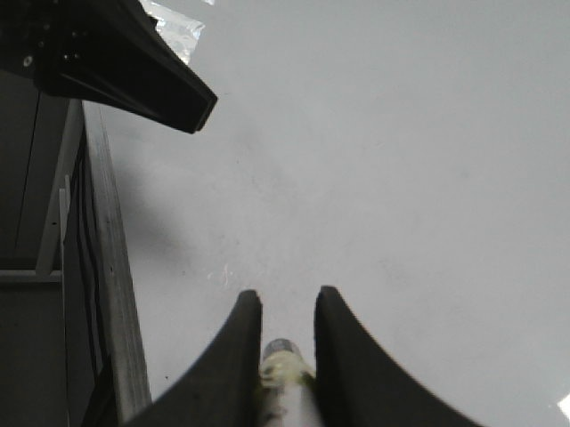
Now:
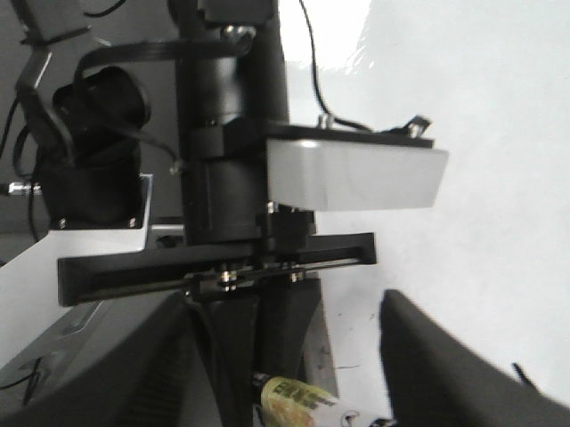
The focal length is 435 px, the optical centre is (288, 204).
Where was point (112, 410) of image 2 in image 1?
on the gripper
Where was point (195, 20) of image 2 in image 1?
moved
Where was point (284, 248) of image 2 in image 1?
moved
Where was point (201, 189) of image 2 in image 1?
moved
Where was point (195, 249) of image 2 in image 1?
moved
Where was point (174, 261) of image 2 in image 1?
moved
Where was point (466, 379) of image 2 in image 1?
on the gripper
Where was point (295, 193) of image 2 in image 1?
moved
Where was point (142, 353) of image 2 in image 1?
on the gripper
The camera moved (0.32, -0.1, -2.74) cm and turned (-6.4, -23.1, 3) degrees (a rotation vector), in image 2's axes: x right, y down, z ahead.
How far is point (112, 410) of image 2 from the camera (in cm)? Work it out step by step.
In image 1: it moves with the camera, so can't triangulate
Estimated depth ≈ 6.6 cm
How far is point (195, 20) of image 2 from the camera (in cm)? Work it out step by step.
In image 1: it moved, so can't triangulate
Estimated depth ≈ 20.2 cm
